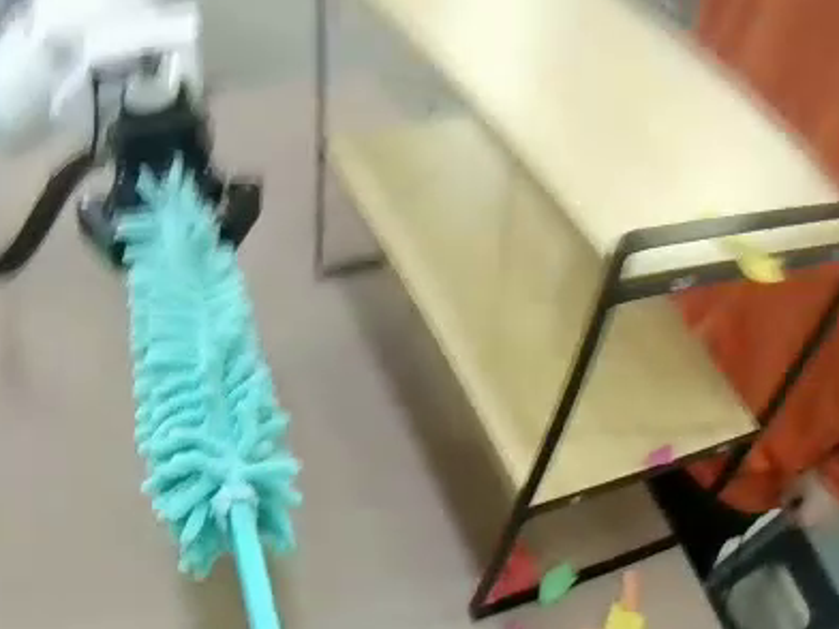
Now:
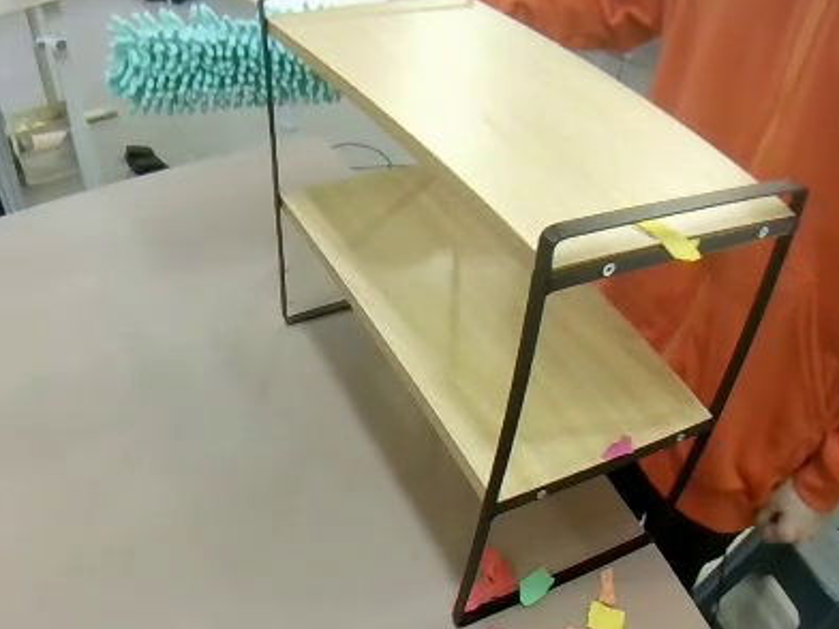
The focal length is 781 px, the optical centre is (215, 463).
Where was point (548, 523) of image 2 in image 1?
[577, 517]
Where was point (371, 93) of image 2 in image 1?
[427, 50]
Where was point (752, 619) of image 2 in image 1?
[761, 609]
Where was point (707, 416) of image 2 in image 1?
[753, 427]
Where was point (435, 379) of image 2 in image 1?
[474, 363]
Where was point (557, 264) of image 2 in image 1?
[627, 274]
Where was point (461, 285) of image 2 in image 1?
[507, 259]
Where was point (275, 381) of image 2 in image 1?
[302, 339]
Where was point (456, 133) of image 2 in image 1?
[520, 106]
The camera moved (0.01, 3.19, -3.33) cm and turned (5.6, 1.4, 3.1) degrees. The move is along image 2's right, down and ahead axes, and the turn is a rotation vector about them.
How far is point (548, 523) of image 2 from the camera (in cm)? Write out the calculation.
In image 1: (577, 517)
Lens distortion: too large to triangulate
Estimated depth ≈ 61.1 cm
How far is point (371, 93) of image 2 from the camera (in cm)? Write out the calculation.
In image 1: (427, 50)
Lens distortion: too large to triangulate
Estimated depth ≈ 43.8 cm
